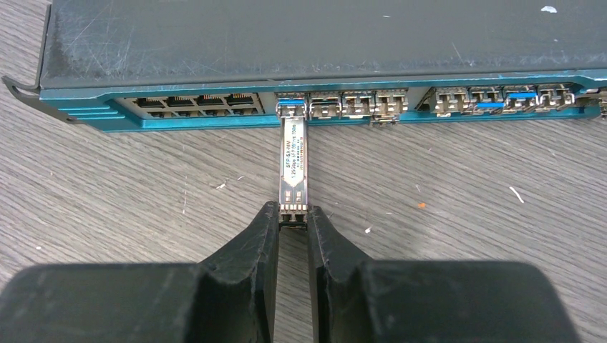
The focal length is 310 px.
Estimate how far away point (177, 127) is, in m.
0.164
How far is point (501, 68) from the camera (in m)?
0.121
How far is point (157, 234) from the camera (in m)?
0.157
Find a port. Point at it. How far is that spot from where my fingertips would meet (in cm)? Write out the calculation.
Where the fingertips would meet: pixel (293, 212), depth: about 14.9 cm
Port: pixel (325, 100), depth: about 13.2 cm
Ahead = object depth - fingertip depth = 13.2 - 14.9 = -1.7 cm
Right of the fingertips: about 1.4 cm
Down from the fingertips: about -5.0 cm
Distance = sqrt(ahead^2 + right^2 + down^2) = sqrt((-1.7)^2 + 1.4^2 + (-5.0)^2) = 5.5 cm
